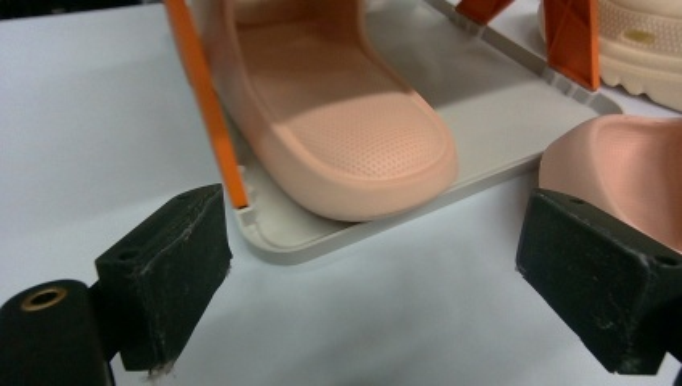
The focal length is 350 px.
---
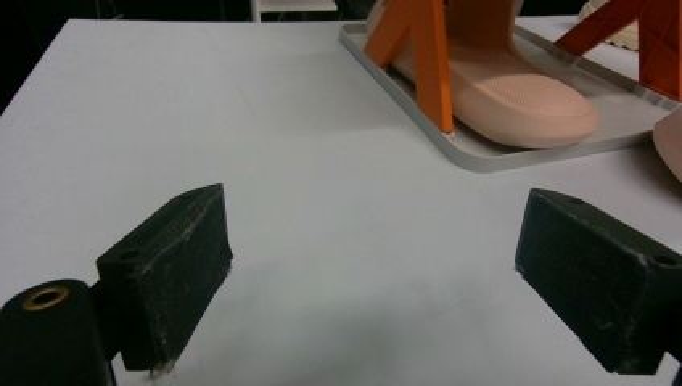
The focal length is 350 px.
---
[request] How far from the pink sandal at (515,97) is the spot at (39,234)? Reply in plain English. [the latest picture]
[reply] Approximately 27.0 cm.
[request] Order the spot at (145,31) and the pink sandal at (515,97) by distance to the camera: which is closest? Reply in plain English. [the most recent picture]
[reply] The pink sandal at (515,97) is closer.
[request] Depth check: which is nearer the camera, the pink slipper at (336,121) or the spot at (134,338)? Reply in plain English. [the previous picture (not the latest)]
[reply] Closer: the spot at (134,338)
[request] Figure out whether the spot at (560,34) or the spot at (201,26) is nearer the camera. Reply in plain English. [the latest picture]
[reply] The nearer one is the spot at (201,26).
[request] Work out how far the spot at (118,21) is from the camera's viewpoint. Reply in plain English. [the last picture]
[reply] Approximately 36.3 cm.
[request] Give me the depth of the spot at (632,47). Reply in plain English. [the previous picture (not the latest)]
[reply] Roughly 24.0 cm.
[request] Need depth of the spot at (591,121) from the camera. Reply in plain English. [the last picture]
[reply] 22.1 cm from the camera.
